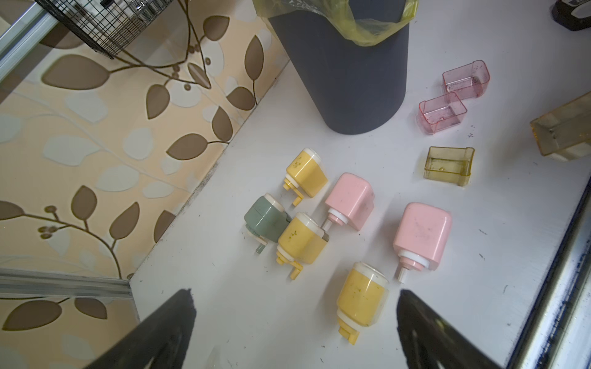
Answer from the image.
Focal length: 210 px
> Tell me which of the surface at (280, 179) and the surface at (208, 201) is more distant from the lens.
The surface at (208, 201)
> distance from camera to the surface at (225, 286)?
44 centimetres
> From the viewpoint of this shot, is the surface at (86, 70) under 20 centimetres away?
No
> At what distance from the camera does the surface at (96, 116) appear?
45 centimetres
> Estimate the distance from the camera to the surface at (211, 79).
58 centimetres
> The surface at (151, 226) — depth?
61 centimetres
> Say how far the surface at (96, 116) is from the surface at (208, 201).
30 centimetres
